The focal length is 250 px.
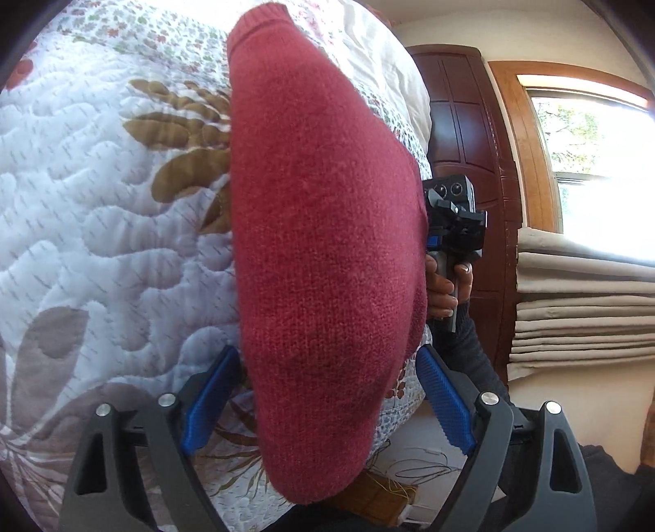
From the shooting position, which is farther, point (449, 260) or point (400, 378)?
point (400, 378)

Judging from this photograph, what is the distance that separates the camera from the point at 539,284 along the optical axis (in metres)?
0.711

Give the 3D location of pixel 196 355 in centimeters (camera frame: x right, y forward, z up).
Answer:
(-6.0, 10.0, -3.5)

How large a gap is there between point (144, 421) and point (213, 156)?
12.1 centimetres

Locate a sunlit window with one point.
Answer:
(594,164)

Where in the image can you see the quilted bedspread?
(102, 205)

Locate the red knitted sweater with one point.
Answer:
(324, 246)

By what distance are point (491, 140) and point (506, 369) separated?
1004 mm

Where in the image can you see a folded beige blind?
(581,303)

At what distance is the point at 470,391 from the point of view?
0.077 meters

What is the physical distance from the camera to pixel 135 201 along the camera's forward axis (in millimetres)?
77

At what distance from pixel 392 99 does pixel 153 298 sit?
0.871 m

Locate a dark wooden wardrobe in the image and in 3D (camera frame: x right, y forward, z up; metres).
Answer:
(463,123), at (0.626, 0.867, 0.715)

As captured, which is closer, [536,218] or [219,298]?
[219,298]

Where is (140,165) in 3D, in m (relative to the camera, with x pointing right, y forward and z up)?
(-0.081, 0.078, 0.049)

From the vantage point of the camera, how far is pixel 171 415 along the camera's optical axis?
63 millimetres

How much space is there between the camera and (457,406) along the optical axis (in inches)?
2.83

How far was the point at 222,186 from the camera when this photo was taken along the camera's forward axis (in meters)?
0.112

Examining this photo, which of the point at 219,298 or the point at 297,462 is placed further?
the point at 219,298

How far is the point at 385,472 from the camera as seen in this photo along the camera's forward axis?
1.147 metres

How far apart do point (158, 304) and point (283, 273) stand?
0.058m

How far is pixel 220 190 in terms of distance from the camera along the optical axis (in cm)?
11.1
